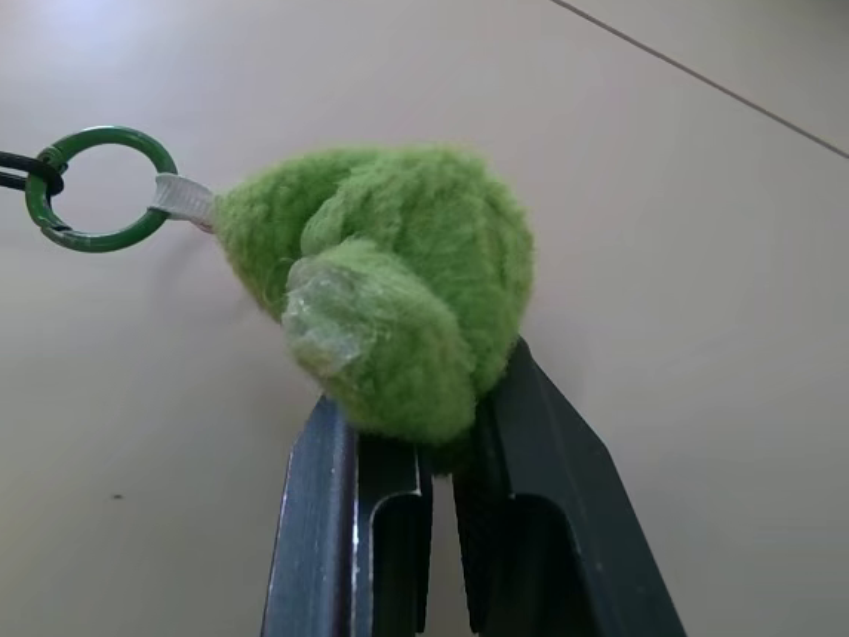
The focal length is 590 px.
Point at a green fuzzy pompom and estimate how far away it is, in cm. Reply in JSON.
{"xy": [384, 285], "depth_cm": 6.3}
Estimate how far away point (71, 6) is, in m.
0.171
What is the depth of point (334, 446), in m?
0.066
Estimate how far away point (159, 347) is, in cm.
10.8
